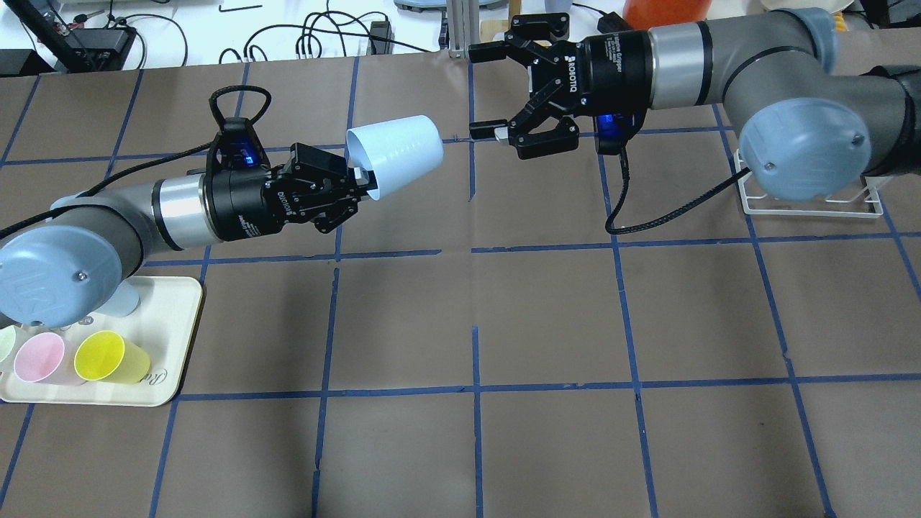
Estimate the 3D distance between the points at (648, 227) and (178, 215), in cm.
71.5
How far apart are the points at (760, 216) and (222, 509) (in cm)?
98.7
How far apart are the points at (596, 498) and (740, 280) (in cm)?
42.5
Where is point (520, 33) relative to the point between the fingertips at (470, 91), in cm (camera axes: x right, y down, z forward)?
5.2, -6.3, 0.7
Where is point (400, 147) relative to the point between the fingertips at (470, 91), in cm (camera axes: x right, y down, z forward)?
-7.0, 5.9, -1.0
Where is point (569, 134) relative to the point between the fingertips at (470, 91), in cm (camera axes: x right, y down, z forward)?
9.1, 5.6, -4.8
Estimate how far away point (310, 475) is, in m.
0.75
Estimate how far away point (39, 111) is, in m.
1.09
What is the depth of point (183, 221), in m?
0.50
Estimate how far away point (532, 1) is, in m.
1.23
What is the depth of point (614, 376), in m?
0.78
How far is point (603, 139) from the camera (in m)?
0.54
